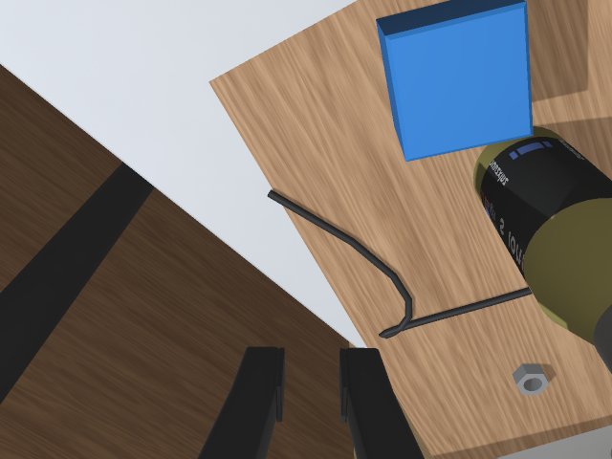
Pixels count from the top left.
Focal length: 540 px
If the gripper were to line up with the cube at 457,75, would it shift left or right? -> Right, as far as I can tell.
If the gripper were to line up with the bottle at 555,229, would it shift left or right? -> Right, as far as I can tell.
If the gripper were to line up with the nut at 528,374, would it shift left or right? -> Right, as far as I can tell.
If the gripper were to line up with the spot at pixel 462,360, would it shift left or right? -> Right, as far as I can tell.
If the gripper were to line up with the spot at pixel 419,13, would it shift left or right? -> Right, as far as I can tell.
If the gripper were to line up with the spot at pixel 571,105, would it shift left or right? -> Right, as far as I can tell.
